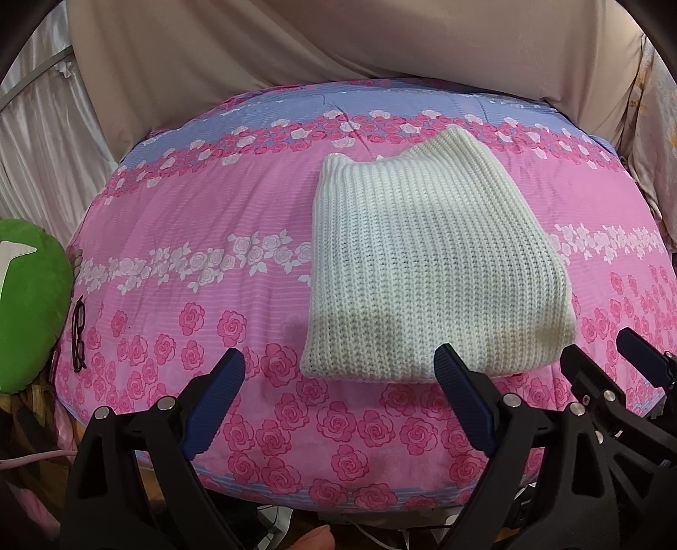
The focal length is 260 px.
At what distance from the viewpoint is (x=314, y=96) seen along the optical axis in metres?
0.492

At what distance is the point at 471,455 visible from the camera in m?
0.166

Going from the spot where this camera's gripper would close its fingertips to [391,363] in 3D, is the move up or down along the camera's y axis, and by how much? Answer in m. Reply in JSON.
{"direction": "down", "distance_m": 0.027}

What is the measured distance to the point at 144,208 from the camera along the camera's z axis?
0.369m

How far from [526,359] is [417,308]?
10.4 cm

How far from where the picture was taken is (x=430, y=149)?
27.4cm

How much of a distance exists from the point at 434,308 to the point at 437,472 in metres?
0.146

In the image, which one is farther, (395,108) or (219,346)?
(395,108)

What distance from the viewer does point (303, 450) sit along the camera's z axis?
0.185 meters

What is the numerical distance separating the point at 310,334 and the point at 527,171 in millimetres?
432

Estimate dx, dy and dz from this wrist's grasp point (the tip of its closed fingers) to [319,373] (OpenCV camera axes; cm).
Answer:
(-1.3, 3.6, 4.8)

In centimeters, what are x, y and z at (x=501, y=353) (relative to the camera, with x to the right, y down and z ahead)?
(12.4, 6.0, 16.4)

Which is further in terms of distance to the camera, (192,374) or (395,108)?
(395,108)

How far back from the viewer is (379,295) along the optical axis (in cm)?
18.2

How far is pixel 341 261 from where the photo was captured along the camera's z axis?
199mm

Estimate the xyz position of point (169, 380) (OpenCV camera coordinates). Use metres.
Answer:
(-0.182, 0.114, 0.221)

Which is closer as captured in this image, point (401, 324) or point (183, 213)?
point (401, 324)

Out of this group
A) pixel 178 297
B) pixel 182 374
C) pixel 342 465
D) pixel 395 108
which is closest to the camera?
pixel 342 465

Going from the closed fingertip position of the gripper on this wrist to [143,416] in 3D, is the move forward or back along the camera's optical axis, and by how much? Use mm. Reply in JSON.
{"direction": "back", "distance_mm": 73}

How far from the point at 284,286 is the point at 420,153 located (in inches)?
8.86

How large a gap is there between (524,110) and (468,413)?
0.713 meters

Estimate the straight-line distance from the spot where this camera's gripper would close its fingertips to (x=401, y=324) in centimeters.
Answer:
6.3

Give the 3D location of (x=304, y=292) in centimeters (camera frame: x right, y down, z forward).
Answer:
(-3.5, 1.7, 26.4)

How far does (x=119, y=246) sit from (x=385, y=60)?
69.8 cm

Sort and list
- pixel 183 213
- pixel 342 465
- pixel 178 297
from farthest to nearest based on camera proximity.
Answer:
pixel 183 213 > pixel 178 297 > pixel 342 465

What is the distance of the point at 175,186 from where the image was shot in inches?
15.17

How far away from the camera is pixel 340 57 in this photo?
1.580 feet
